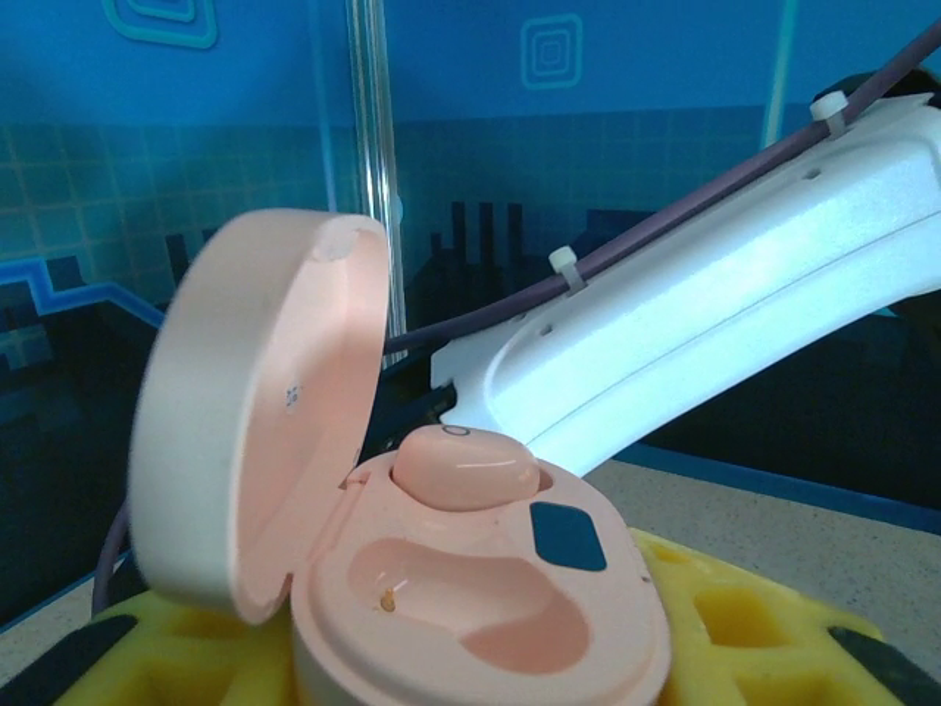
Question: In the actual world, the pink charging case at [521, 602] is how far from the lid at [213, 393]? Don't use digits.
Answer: four centimetres

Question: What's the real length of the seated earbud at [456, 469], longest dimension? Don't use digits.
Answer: two centimetres

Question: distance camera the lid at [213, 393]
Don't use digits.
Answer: five centimetres

